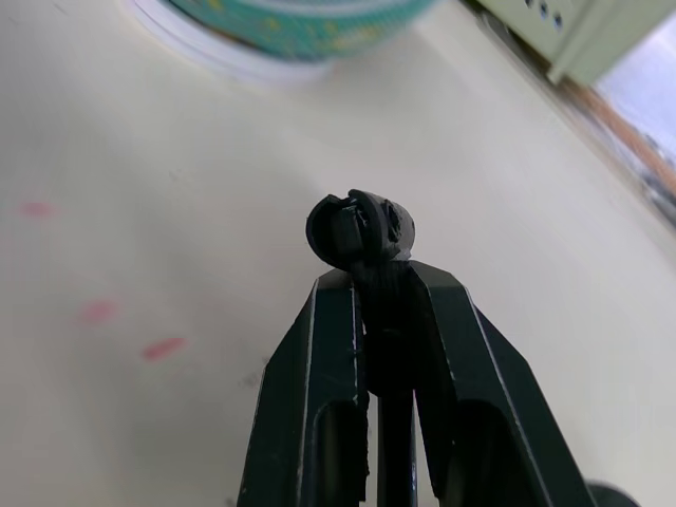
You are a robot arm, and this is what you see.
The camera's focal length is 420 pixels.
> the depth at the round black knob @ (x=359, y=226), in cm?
Approx. 8.4 cm.
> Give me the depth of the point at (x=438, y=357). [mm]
Approx. 64 mm.
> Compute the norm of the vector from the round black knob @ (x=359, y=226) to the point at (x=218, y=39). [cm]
Approx. 14.2 cm.
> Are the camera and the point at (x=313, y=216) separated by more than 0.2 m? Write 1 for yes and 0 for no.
0
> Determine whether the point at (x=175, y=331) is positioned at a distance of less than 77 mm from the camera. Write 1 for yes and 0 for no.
0
